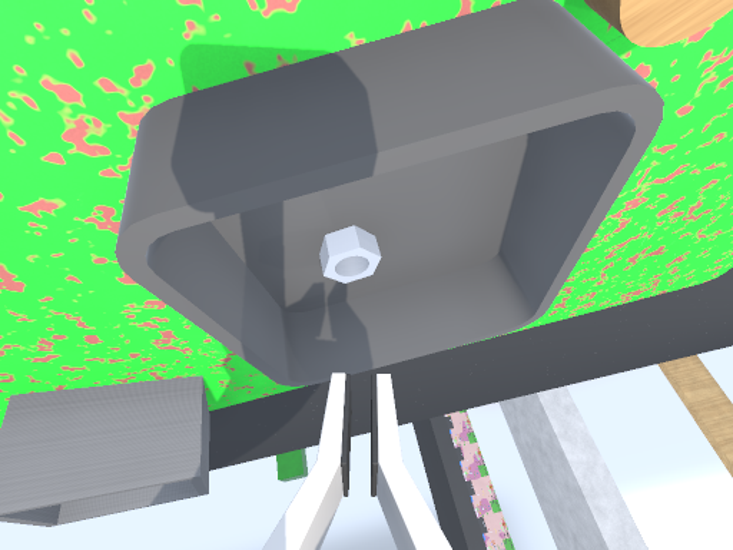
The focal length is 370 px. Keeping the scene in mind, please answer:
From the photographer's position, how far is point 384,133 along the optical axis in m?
0.089

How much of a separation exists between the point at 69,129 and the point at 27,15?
32 mm

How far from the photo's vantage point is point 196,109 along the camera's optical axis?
0.350 feet

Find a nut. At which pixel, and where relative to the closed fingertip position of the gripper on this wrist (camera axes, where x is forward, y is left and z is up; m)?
(347, 247), offset (0.050, 0.007, 0.051)

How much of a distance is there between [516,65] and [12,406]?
342mm

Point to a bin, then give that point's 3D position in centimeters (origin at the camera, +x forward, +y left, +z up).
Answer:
[103,450], at (24.5, 17.4, -11.6)

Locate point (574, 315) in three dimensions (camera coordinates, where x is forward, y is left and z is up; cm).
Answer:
(36.3, -20.5, -4.0)

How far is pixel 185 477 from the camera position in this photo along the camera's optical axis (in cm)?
24.9

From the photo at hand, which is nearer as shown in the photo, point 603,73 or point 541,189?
point 603,73

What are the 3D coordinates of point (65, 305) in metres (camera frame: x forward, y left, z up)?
(0.183, 0.149, -0.015)

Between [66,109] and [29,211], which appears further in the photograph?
[29,211]

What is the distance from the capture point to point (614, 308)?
375 mm

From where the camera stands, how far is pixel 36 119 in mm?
109

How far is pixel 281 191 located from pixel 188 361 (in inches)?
8.69

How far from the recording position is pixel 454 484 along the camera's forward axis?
131.9cm

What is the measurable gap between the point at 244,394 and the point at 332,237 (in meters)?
0.239

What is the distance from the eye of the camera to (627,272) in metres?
0.302

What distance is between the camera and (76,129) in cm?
11.4

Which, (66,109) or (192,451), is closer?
(66,109)

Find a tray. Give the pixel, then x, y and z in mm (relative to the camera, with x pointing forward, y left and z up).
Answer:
(427, 221), at (184, -30, 27)
